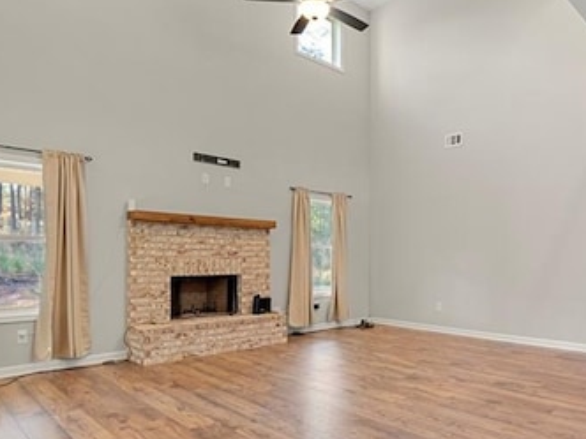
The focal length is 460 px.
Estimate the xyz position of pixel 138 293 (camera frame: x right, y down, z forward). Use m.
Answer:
(-1.68, 0.87, 5.53)

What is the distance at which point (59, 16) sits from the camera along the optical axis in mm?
5438

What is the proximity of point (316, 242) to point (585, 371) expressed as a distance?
14.1 ft

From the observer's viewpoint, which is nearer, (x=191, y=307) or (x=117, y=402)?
(x=117, y=402)

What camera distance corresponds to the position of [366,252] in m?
7.79

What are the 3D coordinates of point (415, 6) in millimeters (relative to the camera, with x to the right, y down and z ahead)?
(2041, -3403, 7454)

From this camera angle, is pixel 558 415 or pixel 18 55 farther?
pixel 18 55

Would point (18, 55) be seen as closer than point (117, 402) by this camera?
No

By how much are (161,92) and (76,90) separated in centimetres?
90

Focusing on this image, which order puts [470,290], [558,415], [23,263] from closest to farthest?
[558,415] → [23,263] → [470,290]

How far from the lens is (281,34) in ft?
23.2

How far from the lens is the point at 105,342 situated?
17.5 ft

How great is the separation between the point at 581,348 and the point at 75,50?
6537mm

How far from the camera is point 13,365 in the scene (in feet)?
15.8

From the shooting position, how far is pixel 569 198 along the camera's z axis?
5.15m

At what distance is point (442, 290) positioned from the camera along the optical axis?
6535 millimetres

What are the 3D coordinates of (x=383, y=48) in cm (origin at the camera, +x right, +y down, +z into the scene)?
(163, -290, 798)

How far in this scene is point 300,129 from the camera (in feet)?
23.5

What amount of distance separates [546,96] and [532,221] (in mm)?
1598

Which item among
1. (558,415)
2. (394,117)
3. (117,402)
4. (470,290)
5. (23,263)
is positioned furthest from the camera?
(394,117)

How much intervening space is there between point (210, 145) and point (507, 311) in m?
4.45

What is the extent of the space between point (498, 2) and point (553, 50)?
121cm

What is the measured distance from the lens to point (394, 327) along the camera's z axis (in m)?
7.09
